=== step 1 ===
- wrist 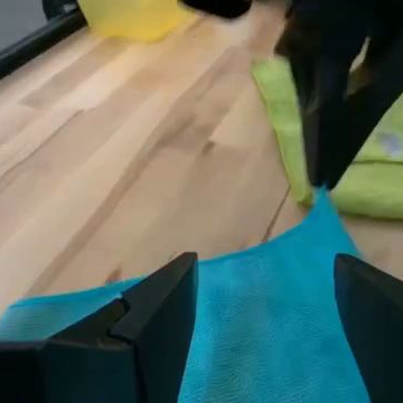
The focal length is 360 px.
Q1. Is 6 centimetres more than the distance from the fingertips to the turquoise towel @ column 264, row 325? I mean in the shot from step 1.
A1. no

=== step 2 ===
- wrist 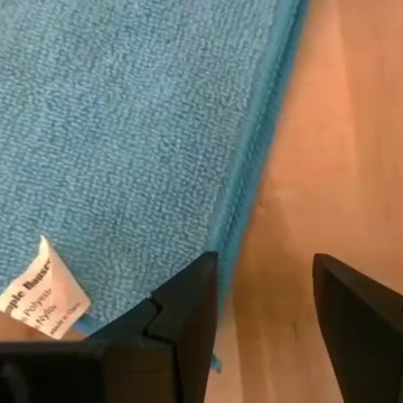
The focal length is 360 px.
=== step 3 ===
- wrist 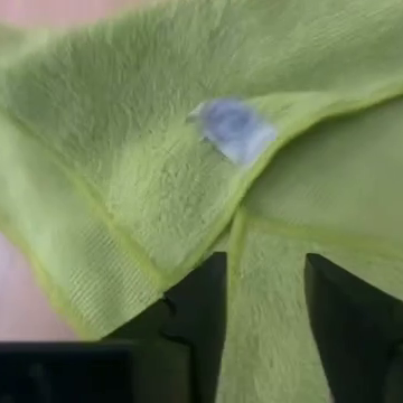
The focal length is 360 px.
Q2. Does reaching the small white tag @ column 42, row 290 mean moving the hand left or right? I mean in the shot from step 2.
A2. left

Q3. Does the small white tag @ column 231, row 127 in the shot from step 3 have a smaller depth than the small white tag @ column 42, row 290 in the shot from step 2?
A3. no

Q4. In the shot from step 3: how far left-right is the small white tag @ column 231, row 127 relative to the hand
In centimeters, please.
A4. left by 1.1 centimetres

